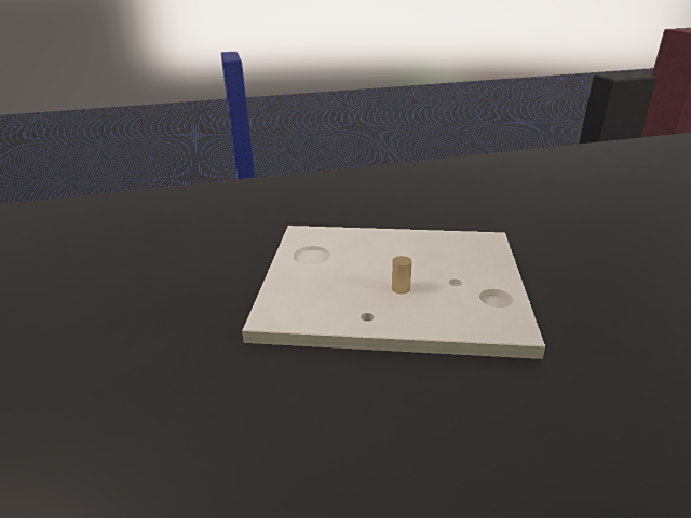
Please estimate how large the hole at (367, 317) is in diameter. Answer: 0.3 inches.
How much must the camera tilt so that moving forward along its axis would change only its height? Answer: 60°.
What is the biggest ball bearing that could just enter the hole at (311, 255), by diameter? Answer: 1.0 inches.
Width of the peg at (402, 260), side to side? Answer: 0.4 inches.
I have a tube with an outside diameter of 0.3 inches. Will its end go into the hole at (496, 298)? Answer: Yep.
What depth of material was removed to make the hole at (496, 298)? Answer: 0.2 inches.
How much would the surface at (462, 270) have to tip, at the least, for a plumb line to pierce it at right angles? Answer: 0°.
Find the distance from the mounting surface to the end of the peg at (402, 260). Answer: 0.7 inches.
